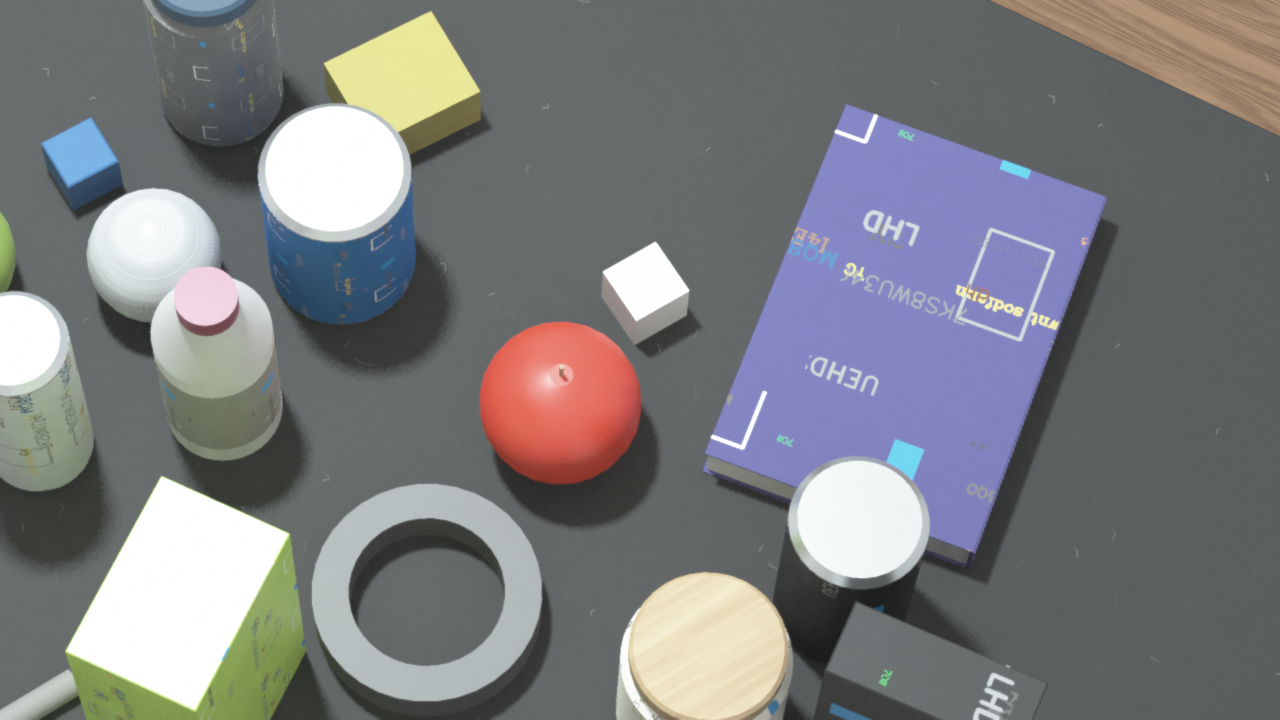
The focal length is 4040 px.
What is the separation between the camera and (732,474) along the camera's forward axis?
2.009 meters

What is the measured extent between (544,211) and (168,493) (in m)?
0.324

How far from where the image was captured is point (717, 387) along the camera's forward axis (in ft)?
6.671

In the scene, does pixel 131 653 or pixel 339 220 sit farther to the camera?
pixel 339 220

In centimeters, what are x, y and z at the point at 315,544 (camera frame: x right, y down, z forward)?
(-16.0, 9.1, 199.4)

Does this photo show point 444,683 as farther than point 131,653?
Yes

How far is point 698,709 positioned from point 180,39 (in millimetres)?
416

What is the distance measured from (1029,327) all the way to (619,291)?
0.676 ft

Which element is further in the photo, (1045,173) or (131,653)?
(1045,173)

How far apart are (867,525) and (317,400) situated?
0.310 metres

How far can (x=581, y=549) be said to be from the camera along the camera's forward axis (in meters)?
1.998

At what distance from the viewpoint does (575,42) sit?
6.907 ft

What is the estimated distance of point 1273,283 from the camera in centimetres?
206.5

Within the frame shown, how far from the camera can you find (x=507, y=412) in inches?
77.08

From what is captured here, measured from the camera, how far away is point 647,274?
2.022m

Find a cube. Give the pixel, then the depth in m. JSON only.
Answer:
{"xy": [645, 293], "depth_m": 2.018}

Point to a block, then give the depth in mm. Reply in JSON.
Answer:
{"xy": [408, 82], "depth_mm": 2057}

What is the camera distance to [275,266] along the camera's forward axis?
2.012m

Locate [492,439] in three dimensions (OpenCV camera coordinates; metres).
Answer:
(-0.072, 0.039, 1.974)
